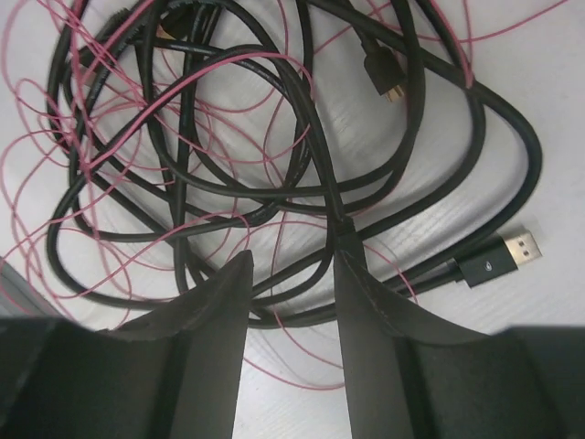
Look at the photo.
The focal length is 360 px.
If this photo were placed immediately to the left of another photo, would the small plug at (382, 68) be closer to the join than to this photo's outer edge?
Options: no | yes
Answer: yes
To find the small plug at (382, 68) in a copy of this photo flipped top-to-bottom, should you look on the left or right?
Options: right | left
Answer: right
